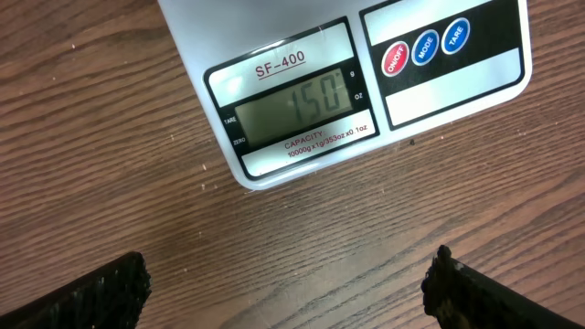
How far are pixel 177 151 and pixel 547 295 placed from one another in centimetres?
23.5

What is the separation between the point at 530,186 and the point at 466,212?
1.53 inches

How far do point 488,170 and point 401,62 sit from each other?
0.083 m

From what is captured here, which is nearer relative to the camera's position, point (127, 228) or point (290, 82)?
point (290, 82)

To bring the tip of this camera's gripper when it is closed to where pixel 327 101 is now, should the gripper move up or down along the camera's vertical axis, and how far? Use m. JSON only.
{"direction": "up", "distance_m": 0.063}

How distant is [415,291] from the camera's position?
17.7cm

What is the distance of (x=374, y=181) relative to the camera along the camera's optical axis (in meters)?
0.164

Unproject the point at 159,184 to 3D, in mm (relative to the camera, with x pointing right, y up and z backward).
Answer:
(-73, -10, -161)

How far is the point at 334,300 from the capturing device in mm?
177

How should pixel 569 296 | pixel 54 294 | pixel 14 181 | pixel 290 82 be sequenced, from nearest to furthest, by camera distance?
pixel 54 294, pixel 290 82, pixel 14 181, pixel 569 296

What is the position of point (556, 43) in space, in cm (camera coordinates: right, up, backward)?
(13.6, 6.4, -15.3)

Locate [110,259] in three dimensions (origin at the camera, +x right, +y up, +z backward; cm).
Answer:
(-10.5, -5.3, -16.8)

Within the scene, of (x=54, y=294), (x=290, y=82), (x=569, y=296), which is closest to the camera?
(x=54, y=294)

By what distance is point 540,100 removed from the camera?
0.158 m

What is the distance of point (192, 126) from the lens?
0.156 meters

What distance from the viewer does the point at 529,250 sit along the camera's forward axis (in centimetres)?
17.4

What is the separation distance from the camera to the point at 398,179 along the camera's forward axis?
0.539 ft

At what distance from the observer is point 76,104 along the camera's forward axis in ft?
0.499

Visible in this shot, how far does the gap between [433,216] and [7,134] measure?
23.4 cm

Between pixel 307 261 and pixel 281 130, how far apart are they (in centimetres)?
8.0

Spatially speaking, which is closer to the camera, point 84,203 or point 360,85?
point 360,85

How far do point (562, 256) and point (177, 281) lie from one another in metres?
0.229

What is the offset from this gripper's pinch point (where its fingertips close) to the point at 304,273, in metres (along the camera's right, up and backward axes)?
(0.007, -0.029, -0.078)

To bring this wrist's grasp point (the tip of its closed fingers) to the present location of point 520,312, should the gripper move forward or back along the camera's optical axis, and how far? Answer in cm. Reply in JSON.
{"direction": "back", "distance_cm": 3.4}

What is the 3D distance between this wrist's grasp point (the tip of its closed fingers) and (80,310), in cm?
5.6

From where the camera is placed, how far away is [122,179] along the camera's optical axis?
0.524 feet

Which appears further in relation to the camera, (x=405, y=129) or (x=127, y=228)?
(x=127, y=228)
